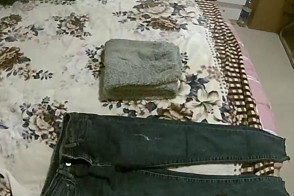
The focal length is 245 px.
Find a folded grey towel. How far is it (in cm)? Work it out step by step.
Location: (142, 69)
Edge pixels: (101, 70), (182, 72)
Apparent size = √((182 − 101)² + (72 − 70)²) = 81 px
Real size ≈ 31.5 cm
Distance = focal length × real size ÷ apparent size = 245 × 31.5 ÷ 81 = 95.3 cm
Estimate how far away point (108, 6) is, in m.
1.313
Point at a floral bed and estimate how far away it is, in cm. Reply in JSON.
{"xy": [34, 41], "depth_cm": 113.7}
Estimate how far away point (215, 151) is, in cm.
82.3
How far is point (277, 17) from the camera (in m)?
1.834
